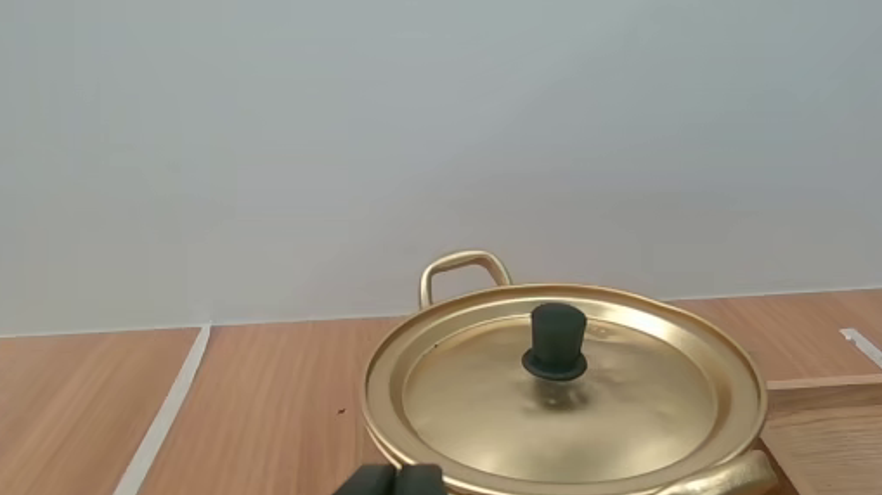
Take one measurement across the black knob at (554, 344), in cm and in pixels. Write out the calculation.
Real size ≈ 3.2 cm
Edge pixels: (554, 303), (554, 379)
Size in the image = 379 − 303 = 76 px
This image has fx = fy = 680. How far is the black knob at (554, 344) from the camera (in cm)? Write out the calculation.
Distance = focal length × real size / size in the image = 680 × 3.2 / 76 = 28.6 cm
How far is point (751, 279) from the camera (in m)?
0.515
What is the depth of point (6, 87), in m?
0.407
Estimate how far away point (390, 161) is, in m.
0.450
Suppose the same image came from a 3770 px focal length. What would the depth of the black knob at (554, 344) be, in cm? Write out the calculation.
Distance = focal length × real size / size in the image = 3770 × 3.2 / 76 = 158.7 cm
